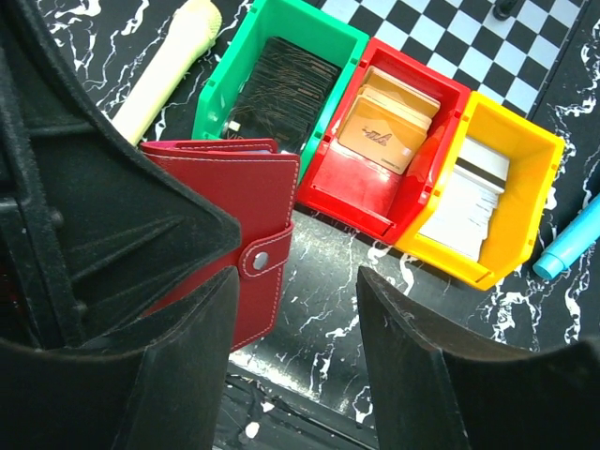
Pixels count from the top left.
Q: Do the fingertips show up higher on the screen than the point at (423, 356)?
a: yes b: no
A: a
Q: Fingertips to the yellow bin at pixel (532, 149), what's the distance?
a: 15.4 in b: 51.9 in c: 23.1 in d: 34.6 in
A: a
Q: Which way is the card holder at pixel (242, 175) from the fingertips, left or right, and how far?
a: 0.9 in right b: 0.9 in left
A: b
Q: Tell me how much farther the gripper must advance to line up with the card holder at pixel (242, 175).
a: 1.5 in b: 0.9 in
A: a
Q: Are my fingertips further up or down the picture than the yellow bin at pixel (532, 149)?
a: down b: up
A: a
